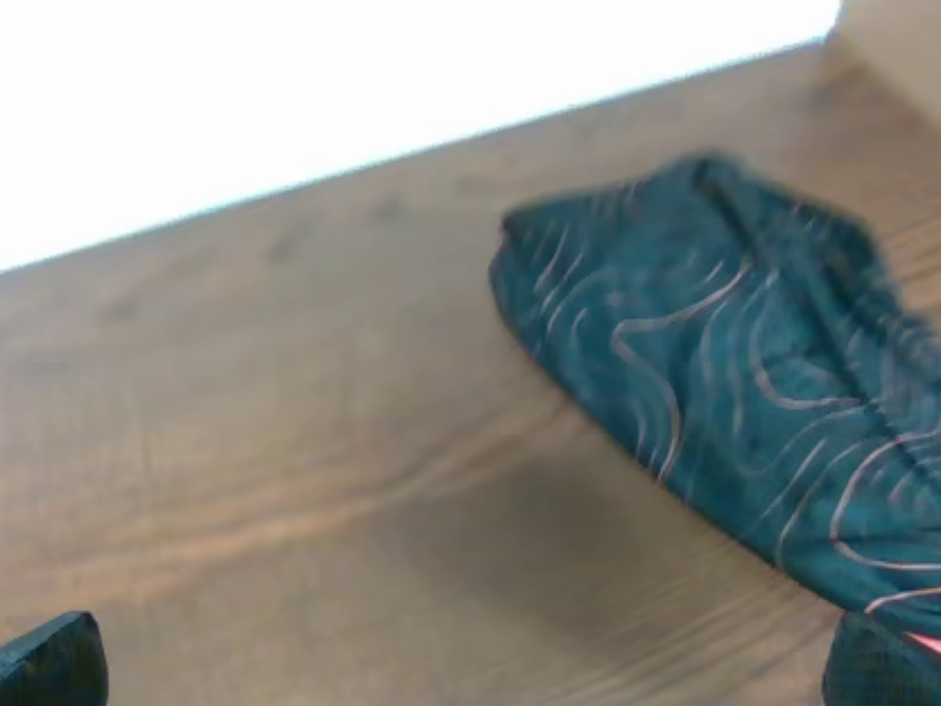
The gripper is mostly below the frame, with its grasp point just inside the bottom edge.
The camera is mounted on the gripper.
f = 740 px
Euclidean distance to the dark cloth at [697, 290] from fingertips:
40.9 centimeters
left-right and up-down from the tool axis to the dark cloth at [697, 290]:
right: 14.6 centimeters, down: 5.5 centimeters
